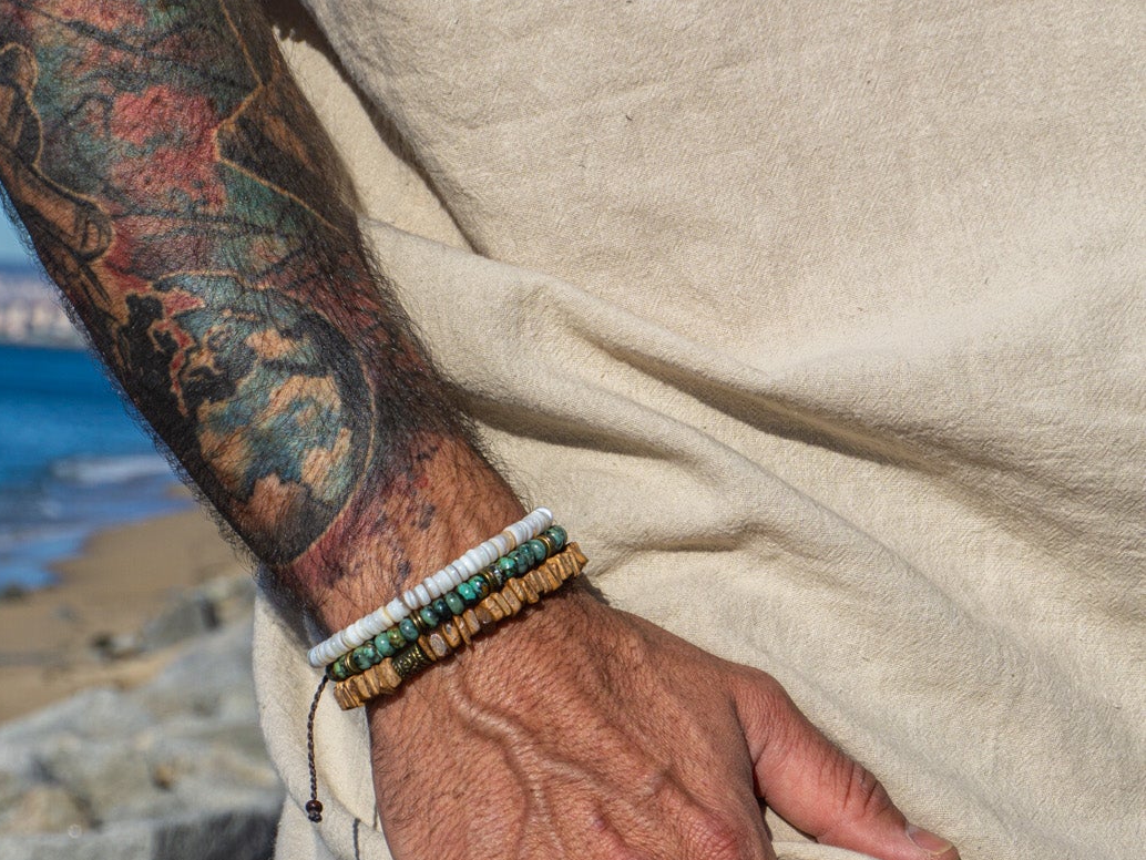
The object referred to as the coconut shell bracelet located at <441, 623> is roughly 81 millimetres long.
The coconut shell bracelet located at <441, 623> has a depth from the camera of 777 millimetres.
